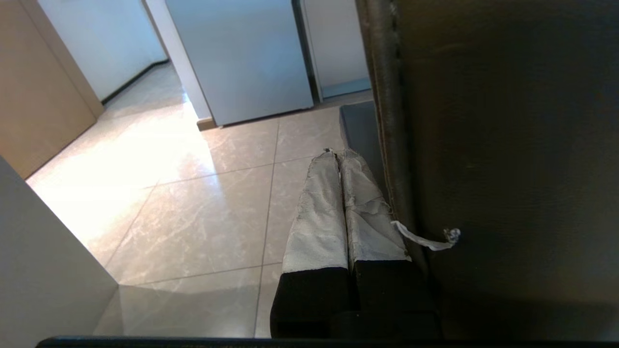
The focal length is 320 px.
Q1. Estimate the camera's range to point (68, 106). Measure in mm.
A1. Approximately 2475 mm.

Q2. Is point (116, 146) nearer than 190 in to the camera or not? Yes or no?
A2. yes

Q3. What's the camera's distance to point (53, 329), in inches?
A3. Looks like 32.5 in.

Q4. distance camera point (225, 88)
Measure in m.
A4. Depth: 1.832 m.

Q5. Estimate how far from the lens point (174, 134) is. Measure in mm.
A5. The camera is 2094 mm from point (174, 134).

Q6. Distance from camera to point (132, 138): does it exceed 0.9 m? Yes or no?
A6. yes

